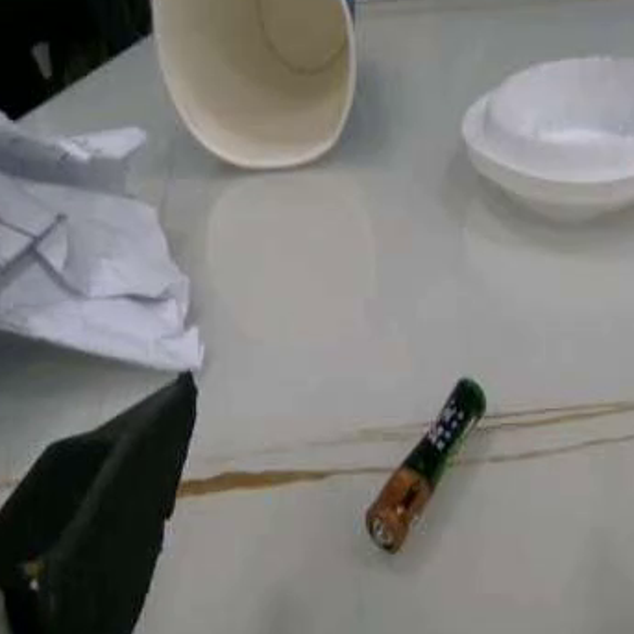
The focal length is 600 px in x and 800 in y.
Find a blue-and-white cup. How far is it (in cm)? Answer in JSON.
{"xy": [263, 45], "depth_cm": 28.0}
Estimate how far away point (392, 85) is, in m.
0.338
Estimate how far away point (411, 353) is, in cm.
19.0
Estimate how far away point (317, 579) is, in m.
0.142
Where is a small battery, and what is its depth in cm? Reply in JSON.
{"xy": [424, 466], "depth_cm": 14.8}
